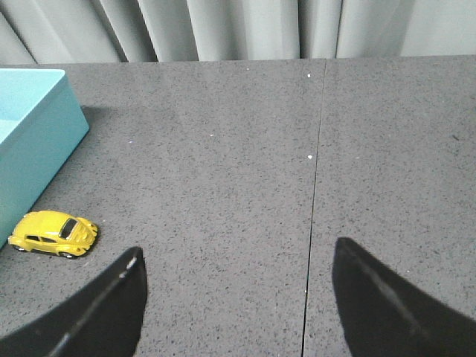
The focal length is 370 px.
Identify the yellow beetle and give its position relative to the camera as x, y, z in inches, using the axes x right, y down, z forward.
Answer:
[-7.5, 2.8, 16.2]
